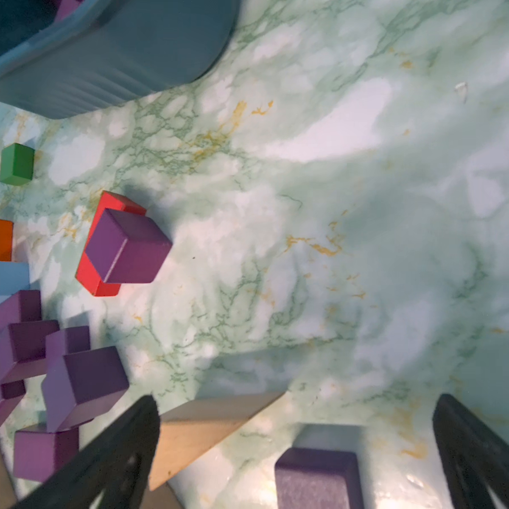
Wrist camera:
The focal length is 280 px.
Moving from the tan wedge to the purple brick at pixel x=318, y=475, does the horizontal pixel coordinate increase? Yes.
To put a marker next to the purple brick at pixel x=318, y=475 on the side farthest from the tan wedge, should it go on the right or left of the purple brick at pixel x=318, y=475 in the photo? Right.
